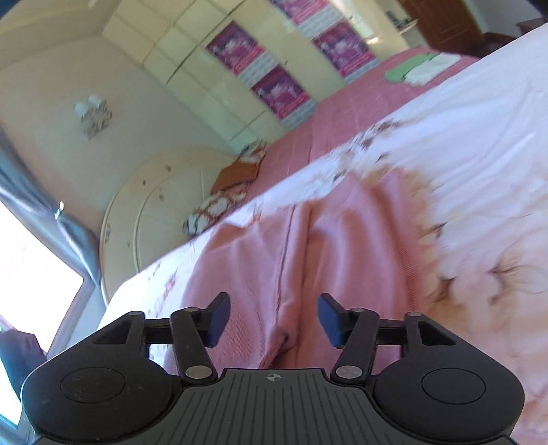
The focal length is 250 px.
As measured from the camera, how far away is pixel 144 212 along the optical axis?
145.3cm

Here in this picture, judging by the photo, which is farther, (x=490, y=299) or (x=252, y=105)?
(x=252, y=105)

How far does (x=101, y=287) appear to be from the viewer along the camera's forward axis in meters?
1.082

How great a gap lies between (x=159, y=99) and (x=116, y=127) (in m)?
0.642

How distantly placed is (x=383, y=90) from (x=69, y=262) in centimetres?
188.6

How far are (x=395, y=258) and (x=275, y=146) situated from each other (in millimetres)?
1893

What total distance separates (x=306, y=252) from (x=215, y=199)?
4.485 feet

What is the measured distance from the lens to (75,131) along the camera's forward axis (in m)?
1.251

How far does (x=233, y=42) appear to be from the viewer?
5.825 feet

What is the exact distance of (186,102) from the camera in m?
2.213

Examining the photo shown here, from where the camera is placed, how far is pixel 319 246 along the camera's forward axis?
0.264m

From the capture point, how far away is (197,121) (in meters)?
2.276

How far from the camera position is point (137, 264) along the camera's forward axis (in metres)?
1.293

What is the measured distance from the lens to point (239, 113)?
2.275m

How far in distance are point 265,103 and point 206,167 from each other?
0.840 meters

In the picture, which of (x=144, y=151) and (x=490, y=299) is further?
(x=144, y=151)

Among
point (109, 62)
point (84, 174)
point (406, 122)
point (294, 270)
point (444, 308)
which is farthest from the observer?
point (109, 62)

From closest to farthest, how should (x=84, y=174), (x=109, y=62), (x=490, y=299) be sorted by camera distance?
1. (x=490, y=299)
2. (x=84, y=174)
3. (x=109, y=62)

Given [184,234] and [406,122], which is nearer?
[406,122]

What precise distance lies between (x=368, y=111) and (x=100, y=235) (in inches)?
59.01

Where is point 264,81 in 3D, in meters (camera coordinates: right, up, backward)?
(-0.088, 1.431, -2.030)

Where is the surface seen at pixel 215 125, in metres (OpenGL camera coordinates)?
(-0.594, 1.139, -2.382)

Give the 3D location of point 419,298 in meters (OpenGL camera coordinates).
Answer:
(0.102, -0.043, -0.158)
